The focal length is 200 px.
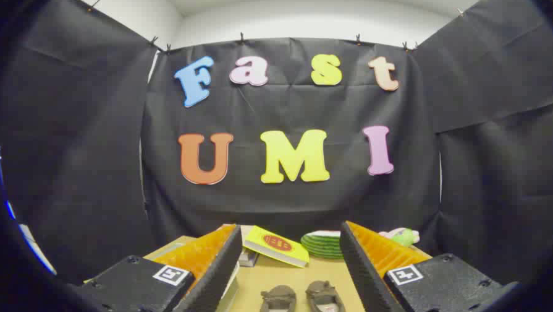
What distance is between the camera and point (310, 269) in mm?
649

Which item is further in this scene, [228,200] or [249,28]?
[249,28]

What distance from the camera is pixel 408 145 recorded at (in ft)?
3.189

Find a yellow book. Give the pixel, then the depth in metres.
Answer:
[275,246], 0.718 metres

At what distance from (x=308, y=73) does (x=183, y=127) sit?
849 millimetres

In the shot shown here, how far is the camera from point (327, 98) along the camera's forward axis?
107.0 centimetres

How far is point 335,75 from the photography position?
1.070 metres

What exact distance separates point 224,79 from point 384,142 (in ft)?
3.466

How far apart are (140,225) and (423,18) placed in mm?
3313

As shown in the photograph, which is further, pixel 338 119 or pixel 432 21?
pixel 432 21

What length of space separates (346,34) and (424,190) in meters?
1.383

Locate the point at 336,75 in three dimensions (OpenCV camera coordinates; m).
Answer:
(0.347, -0.545, 1.069)

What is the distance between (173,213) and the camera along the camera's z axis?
3.454ft

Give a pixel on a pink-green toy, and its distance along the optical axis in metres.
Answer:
[402, 236], 0.603 metres

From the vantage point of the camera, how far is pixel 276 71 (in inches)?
44.91

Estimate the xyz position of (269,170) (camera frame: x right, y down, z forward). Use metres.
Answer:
(-0.040, 0.088, 1.064)

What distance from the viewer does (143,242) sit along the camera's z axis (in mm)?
895

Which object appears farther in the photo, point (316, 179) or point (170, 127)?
point (170, 127)

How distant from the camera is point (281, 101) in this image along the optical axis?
110.7 centimetres
